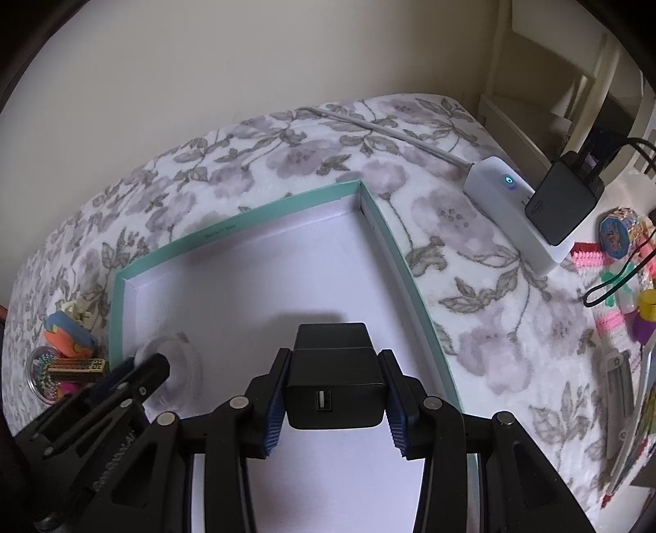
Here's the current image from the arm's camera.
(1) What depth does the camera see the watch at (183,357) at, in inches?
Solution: ~6.2 inches
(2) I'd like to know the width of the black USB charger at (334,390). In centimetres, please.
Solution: ~3.8 centimetres
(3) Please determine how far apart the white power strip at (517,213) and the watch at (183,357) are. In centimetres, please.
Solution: ~28.6 centimetres
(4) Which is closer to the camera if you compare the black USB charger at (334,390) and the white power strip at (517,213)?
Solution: The black USB charger
